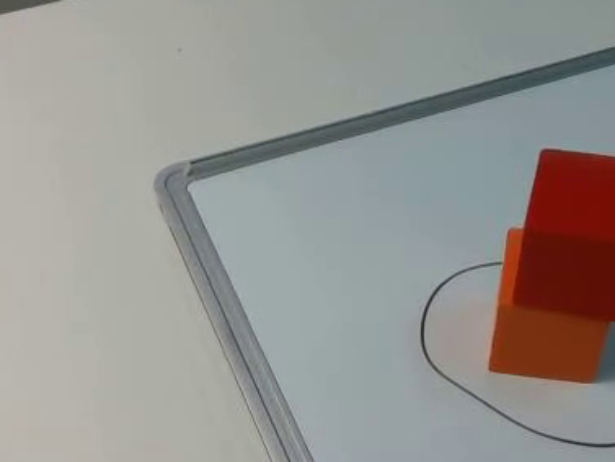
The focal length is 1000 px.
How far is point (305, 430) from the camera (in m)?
0.46
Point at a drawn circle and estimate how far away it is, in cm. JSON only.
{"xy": [452, 279], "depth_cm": 52.1}
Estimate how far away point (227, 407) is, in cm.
47.3
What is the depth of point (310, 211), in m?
0.56
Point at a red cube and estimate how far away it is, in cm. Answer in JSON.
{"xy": [592, 203], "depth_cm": 40.7}
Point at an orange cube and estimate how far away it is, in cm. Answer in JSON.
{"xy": [545, 345], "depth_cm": 45.5}
